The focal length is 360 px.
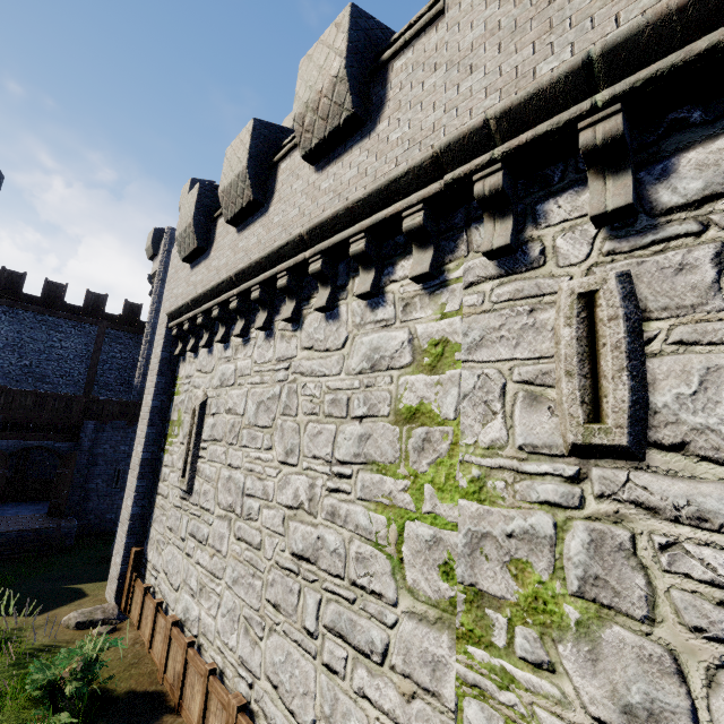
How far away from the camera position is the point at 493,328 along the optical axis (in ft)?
12.4

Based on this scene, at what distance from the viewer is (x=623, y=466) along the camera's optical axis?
9.12ft

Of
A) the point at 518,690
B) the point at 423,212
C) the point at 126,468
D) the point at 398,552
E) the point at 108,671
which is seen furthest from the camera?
the point at 126,468

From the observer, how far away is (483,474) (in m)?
3.56

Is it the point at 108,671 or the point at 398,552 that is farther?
the point at 108,671

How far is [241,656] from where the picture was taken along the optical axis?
5906 millimetres

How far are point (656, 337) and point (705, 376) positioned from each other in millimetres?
402

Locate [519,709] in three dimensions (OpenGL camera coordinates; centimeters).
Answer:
(129, -285, -296)

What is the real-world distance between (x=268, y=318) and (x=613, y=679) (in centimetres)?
677

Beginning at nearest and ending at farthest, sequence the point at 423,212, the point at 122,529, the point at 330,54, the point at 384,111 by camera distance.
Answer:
1. the point at 423,212
2. the point at 384,111
3. the point at 330,54
4. the point at 122,529

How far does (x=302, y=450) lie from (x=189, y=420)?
16.0 ft

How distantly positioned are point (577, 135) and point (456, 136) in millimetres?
1195

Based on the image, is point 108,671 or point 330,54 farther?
point 108,671

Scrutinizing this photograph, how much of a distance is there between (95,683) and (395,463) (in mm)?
7924

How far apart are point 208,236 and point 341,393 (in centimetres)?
687

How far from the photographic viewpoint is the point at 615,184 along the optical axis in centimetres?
307

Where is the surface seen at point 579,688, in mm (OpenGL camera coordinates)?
(1633, -2448, -2715)

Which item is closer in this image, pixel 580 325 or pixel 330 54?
pixel 580 325

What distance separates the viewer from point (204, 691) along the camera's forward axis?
19.9 ft

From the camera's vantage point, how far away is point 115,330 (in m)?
23.0

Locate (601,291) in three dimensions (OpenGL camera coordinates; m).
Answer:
(1.99, 0.59, -3.01)

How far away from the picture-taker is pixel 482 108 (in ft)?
12.5

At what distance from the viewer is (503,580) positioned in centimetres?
324
